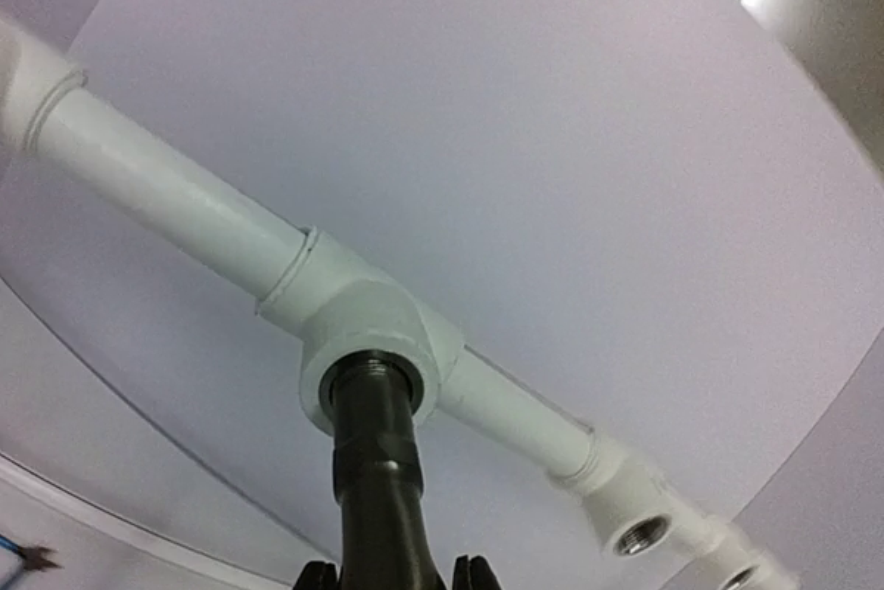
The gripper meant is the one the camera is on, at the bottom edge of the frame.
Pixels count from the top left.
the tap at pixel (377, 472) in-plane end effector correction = left by 0.4cm, then up by 2.1cm
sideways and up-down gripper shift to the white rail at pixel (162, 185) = left by 6.9cm, then up by 6.6cm
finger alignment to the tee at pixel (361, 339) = left by 0.9cm, then up by 3.0cm
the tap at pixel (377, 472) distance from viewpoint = 9.4cm
